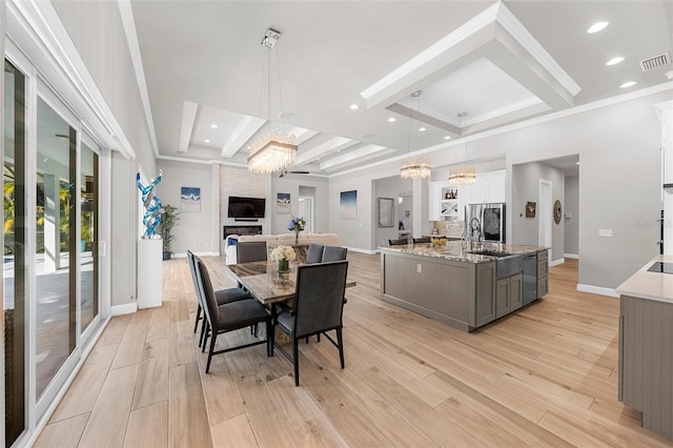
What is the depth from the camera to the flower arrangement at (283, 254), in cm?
272.0
